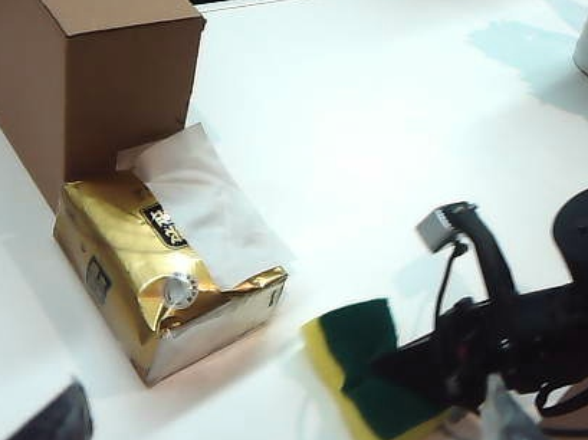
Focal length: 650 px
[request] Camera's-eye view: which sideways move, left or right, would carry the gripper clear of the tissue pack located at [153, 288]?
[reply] right
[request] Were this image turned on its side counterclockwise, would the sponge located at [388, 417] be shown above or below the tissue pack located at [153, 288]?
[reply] above
